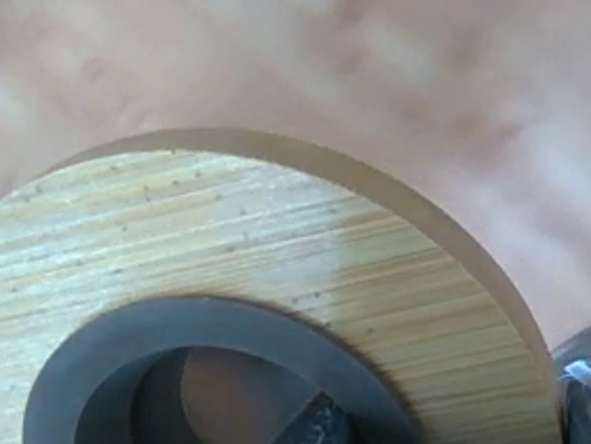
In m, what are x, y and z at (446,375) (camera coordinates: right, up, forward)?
(0.021, -0.021, 0.121)

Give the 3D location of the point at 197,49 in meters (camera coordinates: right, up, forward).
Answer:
(-0.043, 0.079, 0.445)

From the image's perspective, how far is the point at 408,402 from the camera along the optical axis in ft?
0.404

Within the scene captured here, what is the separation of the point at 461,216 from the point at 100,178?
0.275 metres

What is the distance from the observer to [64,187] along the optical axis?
4.90 inches

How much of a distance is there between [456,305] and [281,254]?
2.4cm

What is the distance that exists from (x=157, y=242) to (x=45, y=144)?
15.35 inches

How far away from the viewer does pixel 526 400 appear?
0.119 meters

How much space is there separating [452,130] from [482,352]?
0.271m

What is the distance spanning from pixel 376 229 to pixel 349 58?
297 millimetres

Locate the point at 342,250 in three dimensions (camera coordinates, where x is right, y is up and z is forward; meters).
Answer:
(0.007, -0.004, 0.118)

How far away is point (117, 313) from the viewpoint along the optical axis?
128 mm

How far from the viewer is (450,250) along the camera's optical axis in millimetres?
116

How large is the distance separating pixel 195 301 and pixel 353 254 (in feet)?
0.074

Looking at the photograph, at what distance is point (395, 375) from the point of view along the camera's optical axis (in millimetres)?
122

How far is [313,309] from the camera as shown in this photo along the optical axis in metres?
0.122

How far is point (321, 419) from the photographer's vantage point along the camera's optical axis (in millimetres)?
122

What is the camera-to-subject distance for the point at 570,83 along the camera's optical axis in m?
0.353
